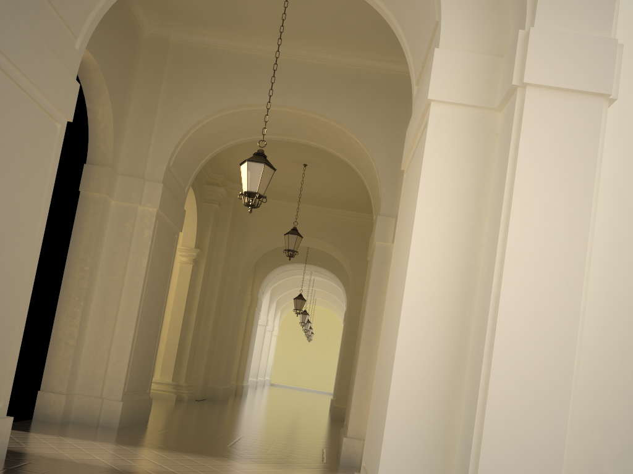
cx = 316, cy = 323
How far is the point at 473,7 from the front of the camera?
4.31m

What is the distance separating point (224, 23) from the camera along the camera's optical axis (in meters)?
8.61

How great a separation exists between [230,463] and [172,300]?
9.30m

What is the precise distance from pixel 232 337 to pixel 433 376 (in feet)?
45.9

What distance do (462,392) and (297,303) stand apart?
16097mm

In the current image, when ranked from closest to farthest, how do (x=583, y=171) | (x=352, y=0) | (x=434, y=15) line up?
(x=583, y=171) → (x=434, y=15) → (x=352, y=0)

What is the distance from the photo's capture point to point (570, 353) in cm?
365

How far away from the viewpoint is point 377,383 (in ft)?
16.5

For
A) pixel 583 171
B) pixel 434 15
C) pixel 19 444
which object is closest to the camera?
pixel 583 171

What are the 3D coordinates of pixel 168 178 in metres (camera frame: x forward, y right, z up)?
(9.12, -2.49, 2.44)

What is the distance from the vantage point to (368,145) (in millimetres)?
8878

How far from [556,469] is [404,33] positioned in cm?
446

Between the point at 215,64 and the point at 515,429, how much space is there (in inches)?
315

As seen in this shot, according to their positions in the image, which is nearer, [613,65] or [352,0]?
[613,65]

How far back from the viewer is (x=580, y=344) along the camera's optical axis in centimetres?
369

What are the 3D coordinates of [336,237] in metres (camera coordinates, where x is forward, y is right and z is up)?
(17.41, 0.65, 2.77)

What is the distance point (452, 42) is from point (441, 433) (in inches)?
121

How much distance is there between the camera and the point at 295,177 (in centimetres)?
1499

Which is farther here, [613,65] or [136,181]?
[136,181]

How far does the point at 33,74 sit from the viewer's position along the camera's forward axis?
498 centimetres

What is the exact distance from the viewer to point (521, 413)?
3616 mm

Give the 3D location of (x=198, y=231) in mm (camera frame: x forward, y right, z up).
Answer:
(15403, -3351, 2607)
